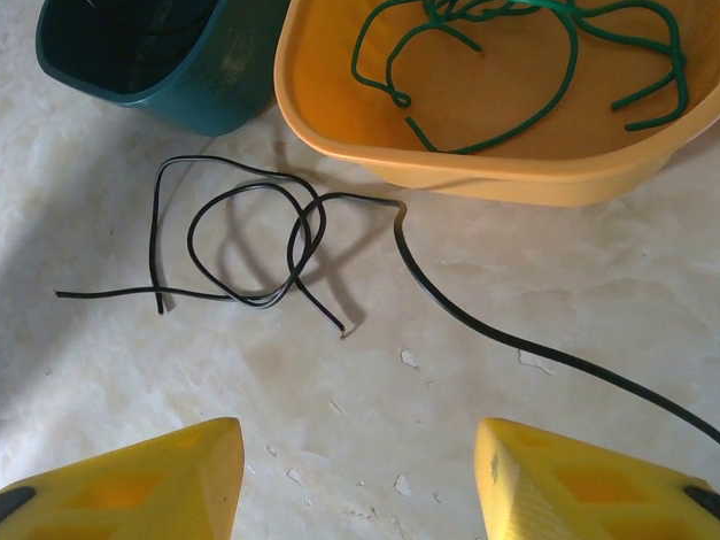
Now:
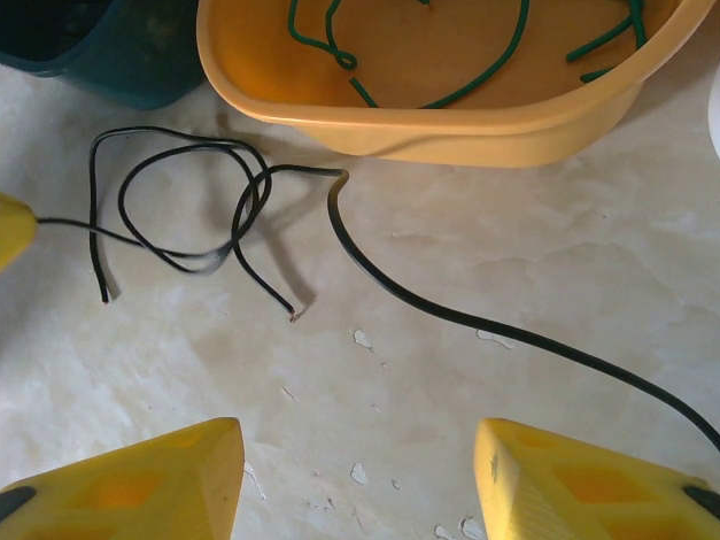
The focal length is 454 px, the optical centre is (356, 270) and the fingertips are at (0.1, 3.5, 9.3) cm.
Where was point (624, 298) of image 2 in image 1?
[661, 331]
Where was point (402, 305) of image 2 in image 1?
[448, 327]
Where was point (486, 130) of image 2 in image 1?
[534, 178]
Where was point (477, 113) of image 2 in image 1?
[526, 162]
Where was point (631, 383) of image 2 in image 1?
[660, 405]
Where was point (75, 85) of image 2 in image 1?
[143, 112]
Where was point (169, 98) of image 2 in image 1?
[232, 125]
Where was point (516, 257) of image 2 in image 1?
[559, 289]
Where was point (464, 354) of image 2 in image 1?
[507, 377]
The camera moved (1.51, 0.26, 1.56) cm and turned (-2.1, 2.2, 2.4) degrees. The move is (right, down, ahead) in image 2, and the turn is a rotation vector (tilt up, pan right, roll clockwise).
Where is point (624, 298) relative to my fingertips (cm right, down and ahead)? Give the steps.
In image 1: (661, 331)
Lens distortion: small, but the parallax is too slight for a reliable depth
Depth ≈ 15.6 cm
Right of the camera = (x − centre x) × depth ÷ focal length = (624 − 356) × 15.6 ÷ 454 = 9.2 cm
Down from the camera = (y − centre y) × depth ÷ focal length = (298 − 270) × 15.6 ÷ 454 = 1.0 cm
Offset = (right, down, depth) − fingertips = (9.2, 1.0, 15.6) − (0.1, 3.5, 9.3) = (9.1, -2.5, 6.3) cm
Would closing now pinch that exact spot? no
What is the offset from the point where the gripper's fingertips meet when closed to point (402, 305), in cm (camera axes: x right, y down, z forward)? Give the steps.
In image 1: (448, 327)
Lens distortion: small
With the camera's turn undone = (448, 327) rotated by (2.1, -2.2, -2.4) degrees = (432, 306)
Parallax in x = 432 − 402 = 30 px
Pixels from centre = 432 − 356 = 76 px
Depth = (focal length × move right − pixels from centre × move ahead) ÷ parallax = (454 × 1.51 − 76 × 1.56) ÷ 30 = (685.54 − 118.56) ÷ 30 = 566.98 ÷ 30 = 18.9 cm
Right of the camera = (x − centre x) × depth ÷ focal length = (402 − 356) × 18.9 ÷ 454 = 1.9 cm
Down from the camera = (y − centre y) × depth ÷ focal length = (305 − 270) × 18.9 ÷ 454 = 1.5 cm
Offset = (right, down, depth) − fingertips = (1.9, 1.5, 18.9) − (0.1, 3.5, 9.3) = (1.8, -2.0, 9.6) cm
Would closing now pinch that exact spot? no
